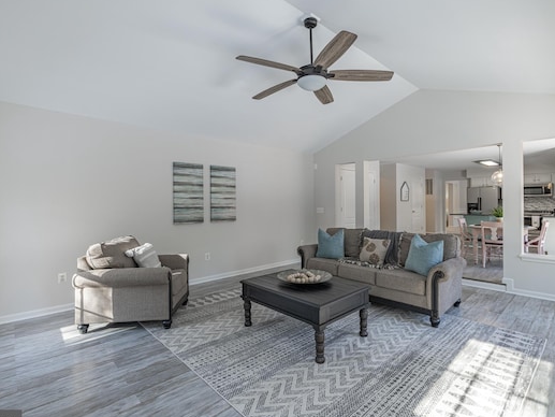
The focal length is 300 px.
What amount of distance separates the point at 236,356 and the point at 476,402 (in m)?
1.82

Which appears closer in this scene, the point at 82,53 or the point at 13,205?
the point at 82,53

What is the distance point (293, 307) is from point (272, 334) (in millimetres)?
516

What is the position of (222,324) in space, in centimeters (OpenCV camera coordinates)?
(-60, 127, 338)

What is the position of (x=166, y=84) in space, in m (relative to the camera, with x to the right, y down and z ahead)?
(-1.36, -1.54, 3.80)

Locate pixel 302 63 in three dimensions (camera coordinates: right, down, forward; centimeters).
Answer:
(32, -185, 384)

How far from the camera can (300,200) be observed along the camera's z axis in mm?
6821

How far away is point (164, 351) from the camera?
280 cm

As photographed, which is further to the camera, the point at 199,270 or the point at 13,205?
the point at 199,270

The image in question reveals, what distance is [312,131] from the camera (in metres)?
5.89

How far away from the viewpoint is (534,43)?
256 cm

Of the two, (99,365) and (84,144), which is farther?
(84,144)

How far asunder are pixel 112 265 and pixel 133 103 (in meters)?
2.11

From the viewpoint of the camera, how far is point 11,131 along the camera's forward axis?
3630mm

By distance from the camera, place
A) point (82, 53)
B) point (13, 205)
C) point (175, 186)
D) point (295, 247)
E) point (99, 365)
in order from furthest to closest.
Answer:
point (295, 247), point (175, 186), point (13, 205), point (82, 53), point (99, 365)

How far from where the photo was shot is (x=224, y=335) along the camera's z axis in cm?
309

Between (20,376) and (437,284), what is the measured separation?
379 cm

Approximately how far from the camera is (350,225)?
7.06 m

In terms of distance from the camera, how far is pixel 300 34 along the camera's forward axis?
131 inches

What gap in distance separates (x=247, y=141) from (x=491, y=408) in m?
4.96

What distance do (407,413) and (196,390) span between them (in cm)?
143

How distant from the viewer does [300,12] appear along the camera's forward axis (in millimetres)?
2978

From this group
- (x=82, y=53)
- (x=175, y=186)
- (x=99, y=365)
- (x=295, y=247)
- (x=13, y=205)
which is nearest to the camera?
(x=99, y=365)
